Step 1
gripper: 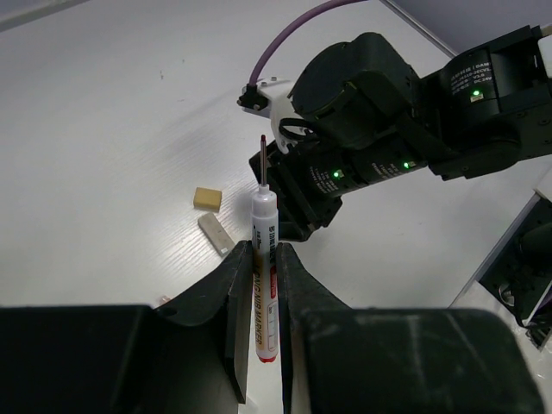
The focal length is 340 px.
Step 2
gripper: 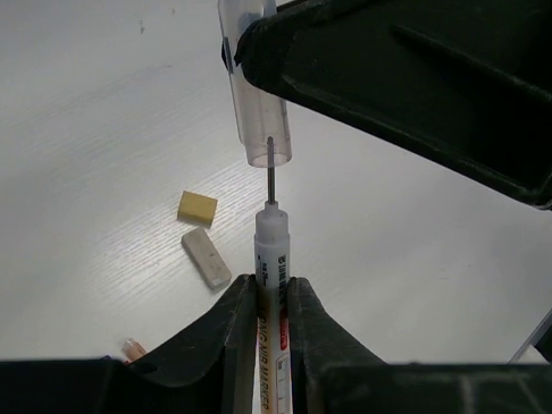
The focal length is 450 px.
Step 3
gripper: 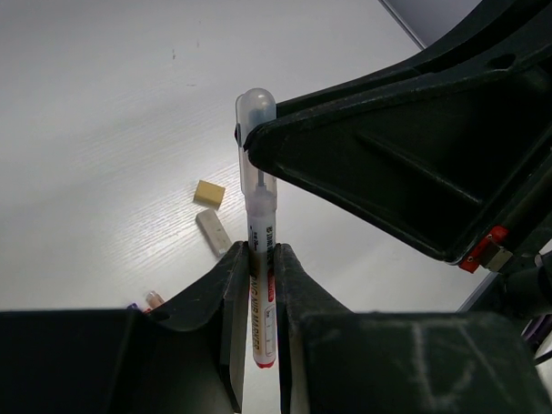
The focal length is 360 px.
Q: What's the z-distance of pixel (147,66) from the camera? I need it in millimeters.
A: Seen from the camera, pixel (147,66) lies at a depth of 472 mm.
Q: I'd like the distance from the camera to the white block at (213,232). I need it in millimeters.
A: The estimated depth of the white block at (213,232) from the camera is 398 mm.
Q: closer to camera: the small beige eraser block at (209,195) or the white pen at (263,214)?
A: Of the small beige eraser block at (209,195) and the white pen at (263,214), the shallower in depth is the white pen.
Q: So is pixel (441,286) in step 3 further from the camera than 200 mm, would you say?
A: yes
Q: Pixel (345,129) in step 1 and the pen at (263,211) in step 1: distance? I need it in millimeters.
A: In the real scene, pixel (345,129) in step 1 and the pen at (263,211) in step 1 are separated by 130 mm, point to point.
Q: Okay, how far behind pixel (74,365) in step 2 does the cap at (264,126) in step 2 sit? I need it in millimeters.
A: Relative to pixel (74,365) in step 2, the cap at (264,126) in step 2 is further back by 80 mm.
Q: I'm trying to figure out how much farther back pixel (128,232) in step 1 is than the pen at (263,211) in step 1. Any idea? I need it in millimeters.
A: The additional distance from the camera to pixel (128,232) in step 1, beyond the pen at (263,211) in step 1, is 264 mm.
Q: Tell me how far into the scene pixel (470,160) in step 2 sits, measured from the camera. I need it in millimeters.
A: The range from the camera to pixel (470,160) in step 2 is 111 mm.
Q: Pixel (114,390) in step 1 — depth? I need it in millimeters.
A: Pixel (114,390) in step 1 sits 32 mm from the camera.
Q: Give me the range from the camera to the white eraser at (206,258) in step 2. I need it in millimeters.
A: The white eraser at (206,258) in step 2 has a depth from the camera of 385 mm.
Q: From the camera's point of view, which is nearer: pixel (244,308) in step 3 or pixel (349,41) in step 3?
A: In the comparison between pixel (244,308) in step 3 and pixel (349,41) in step 3, the closer to the camera is pixel (244,308) in step 3.
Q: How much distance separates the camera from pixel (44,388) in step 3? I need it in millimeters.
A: From the lens, pixel (44,388) in step 3 is about 30 mm away.
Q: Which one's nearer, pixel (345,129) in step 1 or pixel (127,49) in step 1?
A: Checking pixel (345,129) in step 1 against pixel (127,49) in step 1, the one with less depth is pixel (345,129) in step 1.
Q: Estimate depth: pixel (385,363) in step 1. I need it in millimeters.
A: Pixel (385,363) in step 1 sits 30 mm from the camera.
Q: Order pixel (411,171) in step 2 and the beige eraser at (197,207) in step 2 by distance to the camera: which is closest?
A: Between pixel (411,171) in step 2 and the beige eraser at (197,207) in step 2, the one closer to the camera is the beige eraser at (197,207) in step 2.
